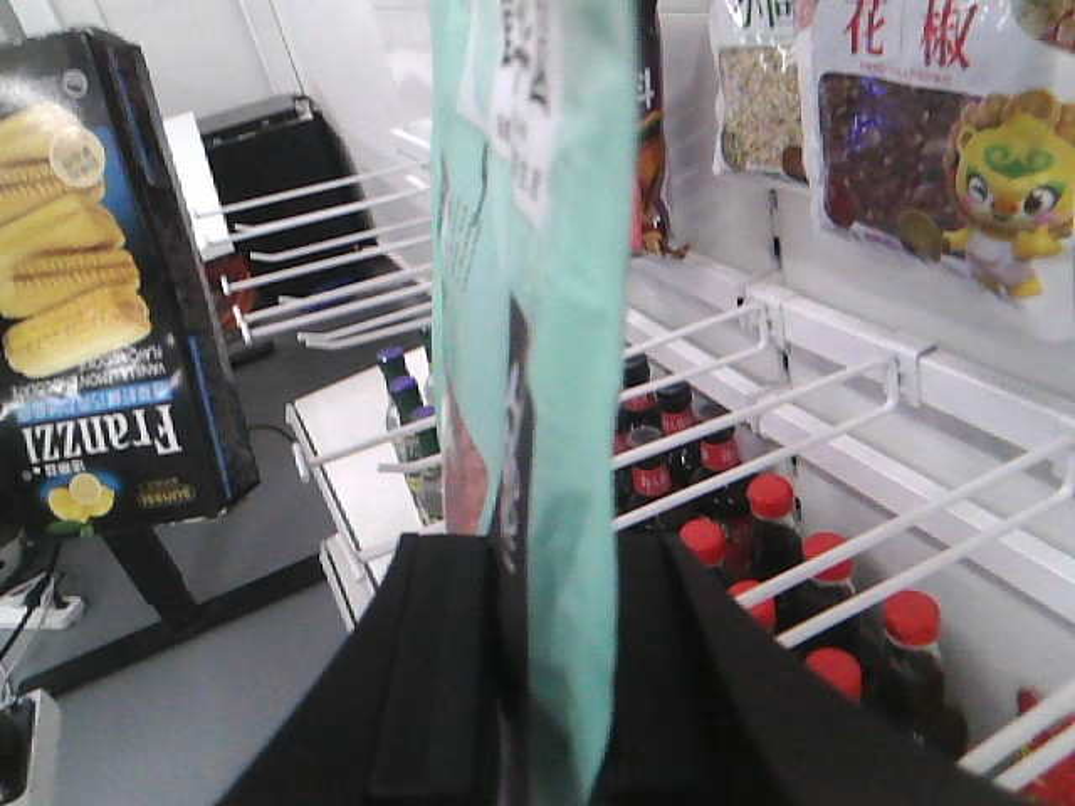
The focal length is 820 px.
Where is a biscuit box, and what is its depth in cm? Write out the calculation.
Position in the image: (125, 435)
Opposite edges: (64, 33), (135, 525)
Size in the image = √((135 − 64)² + (525 − 33)²) = 497 px
Real size ≈ 18.4 cm
Distance = focal length × real size ÷ size in the image = 820 × 18.4 ÷ 497 = 30.4 cm
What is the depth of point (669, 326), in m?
0.75
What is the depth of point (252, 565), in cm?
170.1
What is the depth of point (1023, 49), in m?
0.26
